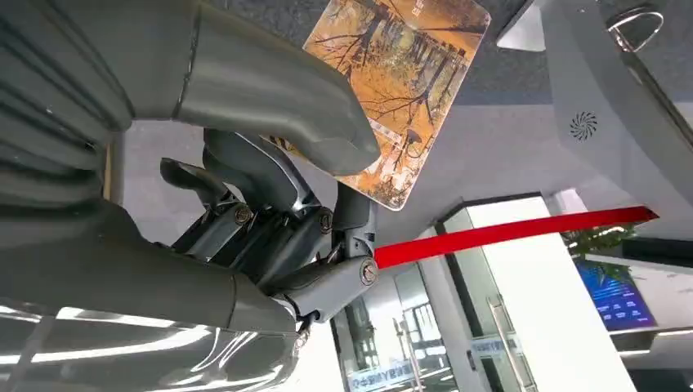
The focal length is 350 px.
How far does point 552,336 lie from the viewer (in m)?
2.976

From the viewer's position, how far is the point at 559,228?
0.963m

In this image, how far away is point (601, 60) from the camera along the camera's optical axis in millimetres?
1151

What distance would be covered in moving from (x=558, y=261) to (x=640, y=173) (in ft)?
8.964

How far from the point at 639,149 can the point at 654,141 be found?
0.067 metres

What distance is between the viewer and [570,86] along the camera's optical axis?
3.888 feet

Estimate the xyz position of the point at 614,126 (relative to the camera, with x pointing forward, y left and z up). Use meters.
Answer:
(1.071, -0.817, 0.220)

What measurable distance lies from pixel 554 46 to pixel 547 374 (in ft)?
8.668

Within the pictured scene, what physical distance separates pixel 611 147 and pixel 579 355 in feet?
8.815

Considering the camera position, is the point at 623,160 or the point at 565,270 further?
the point at 565,270

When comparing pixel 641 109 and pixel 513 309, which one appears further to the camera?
pixel 513 309

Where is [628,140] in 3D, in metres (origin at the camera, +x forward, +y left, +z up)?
(1.041, -0.836, 0.175)

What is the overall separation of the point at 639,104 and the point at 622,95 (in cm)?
6.2

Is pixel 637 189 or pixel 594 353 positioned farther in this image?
pixel 594 353

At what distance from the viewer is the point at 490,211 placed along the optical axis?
11.004ft

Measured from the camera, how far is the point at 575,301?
127.52 inches

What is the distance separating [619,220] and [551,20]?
72.1 cm

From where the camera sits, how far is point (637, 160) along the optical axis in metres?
1.026

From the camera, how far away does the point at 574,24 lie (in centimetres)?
118.2

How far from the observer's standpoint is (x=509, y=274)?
3.096 meters

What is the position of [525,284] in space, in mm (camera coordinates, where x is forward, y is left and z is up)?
(3112, -1576, -761)
